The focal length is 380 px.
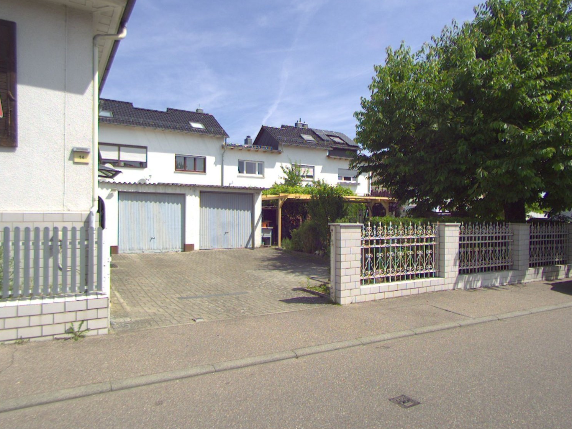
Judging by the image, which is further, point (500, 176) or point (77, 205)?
point (500, 176)

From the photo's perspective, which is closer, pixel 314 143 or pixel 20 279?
pixel 20 279

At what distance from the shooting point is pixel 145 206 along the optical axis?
45.2 feet

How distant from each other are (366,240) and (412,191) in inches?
226

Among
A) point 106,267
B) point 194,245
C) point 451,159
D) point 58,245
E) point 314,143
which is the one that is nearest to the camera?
point 58,245

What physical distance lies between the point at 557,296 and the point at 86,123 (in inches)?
372

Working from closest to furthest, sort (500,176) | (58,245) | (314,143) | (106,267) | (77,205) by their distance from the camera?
(58,245), (106,267), (77,205), (500,176), (314,143)

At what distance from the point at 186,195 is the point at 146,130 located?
14.6 m

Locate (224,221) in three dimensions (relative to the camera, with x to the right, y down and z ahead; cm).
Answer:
(-257, 29, 1549)

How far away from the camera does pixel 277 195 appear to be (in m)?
15.6

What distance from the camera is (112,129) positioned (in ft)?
83.6

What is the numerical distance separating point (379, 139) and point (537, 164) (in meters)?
3.94

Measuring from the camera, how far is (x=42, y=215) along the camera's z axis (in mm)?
5186

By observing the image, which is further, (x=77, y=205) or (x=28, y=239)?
(x=77, y=205)

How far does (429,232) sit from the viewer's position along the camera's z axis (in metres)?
8.40

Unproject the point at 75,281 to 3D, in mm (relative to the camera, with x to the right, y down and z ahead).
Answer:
(-3128, 953, 5405)

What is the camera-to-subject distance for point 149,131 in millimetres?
26807

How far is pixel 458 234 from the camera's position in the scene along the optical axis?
30.2 ft

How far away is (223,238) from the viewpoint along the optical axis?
15455 mm

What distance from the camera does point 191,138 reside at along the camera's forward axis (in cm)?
2847

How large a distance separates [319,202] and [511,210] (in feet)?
20.0

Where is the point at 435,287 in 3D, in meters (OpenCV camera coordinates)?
(3.18, 1.50, 8.25)

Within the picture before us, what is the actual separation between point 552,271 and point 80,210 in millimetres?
11948
